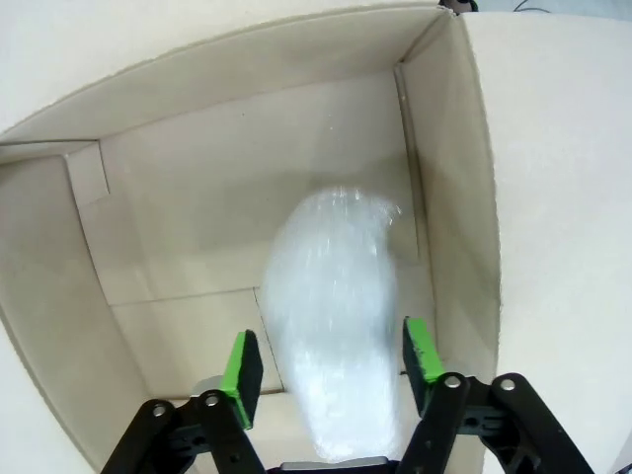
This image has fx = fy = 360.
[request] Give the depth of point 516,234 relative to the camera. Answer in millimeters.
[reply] Estimated at 118 millimeters.
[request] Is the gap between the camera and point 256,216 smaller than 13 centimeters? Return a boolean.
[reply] false
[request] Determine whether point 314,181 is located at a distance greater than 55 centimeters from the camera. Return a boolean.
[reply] false
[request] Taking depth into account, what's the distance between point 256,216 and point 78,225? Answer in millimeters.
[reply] Best guess: 144 millimeters.
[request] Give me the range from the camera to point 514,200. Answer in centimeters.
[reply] About 11.4 centimeters from the camera.
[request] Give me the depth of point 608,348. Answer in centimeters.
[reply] It's roughly 12.8 centimeters from the lens.
